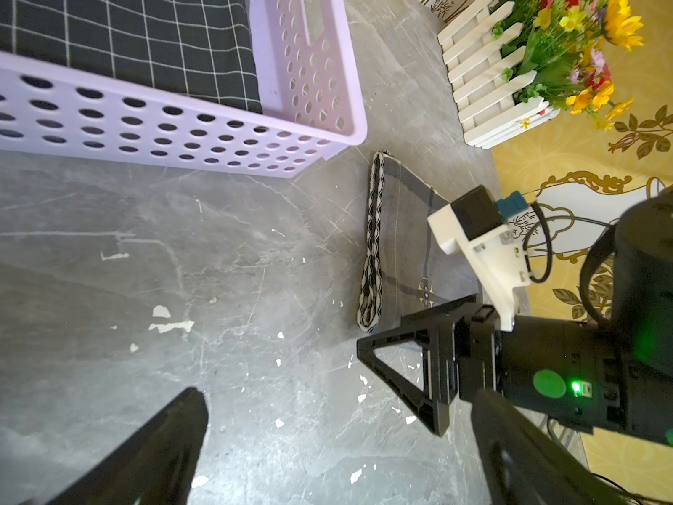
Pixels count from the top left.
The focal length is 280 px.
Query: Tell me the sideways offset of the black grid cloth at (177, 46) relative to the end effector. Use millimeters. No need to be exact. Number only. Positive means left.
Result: 95
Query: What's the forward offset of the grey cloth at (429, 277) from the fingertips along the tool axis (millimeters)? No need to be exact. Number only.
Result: 236
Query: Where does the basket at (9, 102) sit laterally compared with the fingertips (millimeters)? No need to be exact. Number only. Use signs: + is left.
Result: 128
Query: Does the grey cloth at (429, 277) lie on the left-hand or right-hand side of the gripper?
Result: right
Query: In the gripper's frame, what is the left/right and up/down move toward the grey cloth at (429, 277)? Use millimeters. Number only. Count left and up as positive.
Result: [-119, -106]
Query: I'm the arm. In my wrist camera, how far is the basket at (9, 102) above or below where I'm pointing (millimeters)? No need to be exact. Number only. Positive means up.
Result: 85
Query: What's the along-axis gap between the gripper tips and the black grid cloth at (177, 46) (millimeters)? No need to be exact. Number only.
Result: 140
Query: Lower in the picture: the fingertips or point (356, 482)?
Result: point (356, 482)
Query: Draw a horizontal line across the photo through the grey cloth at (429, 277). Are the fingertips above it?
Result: no
